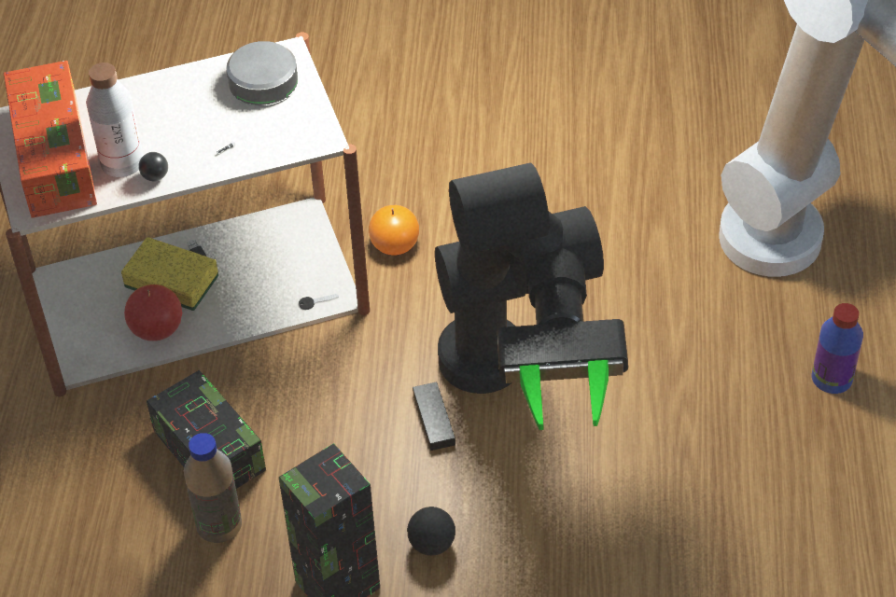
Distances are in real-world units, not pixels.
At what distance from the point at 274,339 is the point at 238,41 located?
0.581m

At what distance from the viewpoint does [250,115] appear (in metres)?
2.224

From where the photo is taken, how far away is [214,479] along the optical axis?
2096 mm

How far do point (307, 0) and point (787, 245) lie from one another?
0.858m

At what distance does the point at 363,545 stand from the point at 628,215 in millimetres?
692

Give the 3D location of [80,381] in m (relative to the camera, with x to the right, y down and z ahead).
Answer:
(-0.465, 0.104, 2.336)

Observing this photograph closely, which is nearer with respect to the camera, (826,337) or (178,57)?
(826,337)

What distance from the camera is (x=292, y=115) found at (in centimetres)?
222.3

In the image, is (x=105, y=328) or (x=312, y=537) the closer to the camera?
(x=312, y=537)

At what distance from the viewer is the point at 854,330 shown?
2.233m

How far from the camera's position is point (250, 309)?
2.406 metres

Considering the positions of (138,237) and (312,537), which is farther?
(138,237)

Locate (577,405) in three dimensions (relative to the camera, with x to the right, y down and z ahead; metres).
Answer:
(0.161, 0.133, 2.303)

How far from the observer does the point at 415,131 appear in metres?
2.625

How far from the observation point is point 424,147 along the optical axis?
2602 mm

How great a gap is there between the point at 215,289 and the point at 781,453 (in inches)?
30.01

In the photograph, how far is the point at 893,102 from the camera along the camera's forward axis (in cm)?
264.1
